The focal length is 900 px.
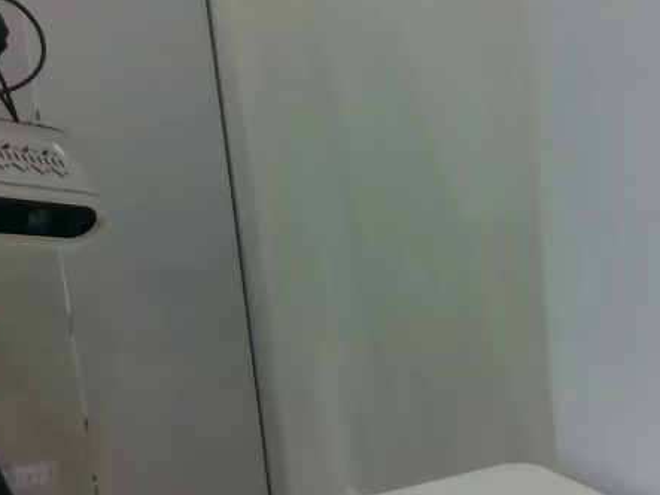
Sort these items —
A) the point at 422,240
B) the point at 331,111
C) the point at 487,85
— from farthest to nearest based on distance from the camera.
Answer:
1. the point at 331,111
2. the point at 422,240
3. the point at 487,85

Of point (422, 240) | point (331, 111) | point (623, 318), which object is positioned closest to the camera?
point (623, 318)

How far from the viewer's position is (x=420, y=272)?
1.168 m

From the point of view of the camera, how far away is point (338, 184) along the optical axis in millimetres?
1368

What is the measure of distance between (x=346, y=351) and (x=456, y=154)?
1.513 ft

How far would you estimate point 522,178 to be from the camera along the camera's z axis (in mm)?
945

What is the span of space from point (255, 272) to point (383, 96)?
62.8cm

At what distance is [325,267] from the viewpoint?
4.754 feet

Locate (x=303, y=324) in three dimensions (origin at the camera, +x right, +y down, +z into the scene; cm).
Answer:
(-4.7, 13.3, 156.4)

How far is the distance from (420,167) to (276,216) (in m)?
0.520

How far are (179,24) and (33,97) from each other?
11.95 inches

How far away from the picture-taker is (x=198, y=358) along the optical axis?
180.7 centimetres

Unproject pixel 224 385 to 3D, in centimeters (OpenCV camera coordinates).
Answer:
(-21.1, 27.7, 181.8)

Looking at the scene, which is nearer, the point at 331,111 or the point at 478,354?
the point at 478,354

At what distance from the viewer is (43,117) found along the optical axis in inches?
68.57

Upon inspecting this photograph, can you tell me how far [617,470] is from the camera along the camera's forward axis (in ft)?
2.237

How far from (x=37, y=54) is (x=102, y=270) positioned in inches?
16.25

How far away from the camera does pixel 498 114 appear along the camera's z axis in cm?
97.2

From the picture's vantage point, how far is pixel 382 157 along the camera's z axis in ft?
4.049

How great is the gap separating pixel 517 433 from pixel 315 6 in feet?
2.354

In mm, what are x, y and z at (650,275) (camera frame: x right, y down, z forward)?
(226, 19, 624)

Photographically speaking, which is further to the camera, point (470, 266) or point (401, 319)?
point (401, 319)

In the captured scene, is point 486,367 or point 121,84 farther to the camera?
point 121,84
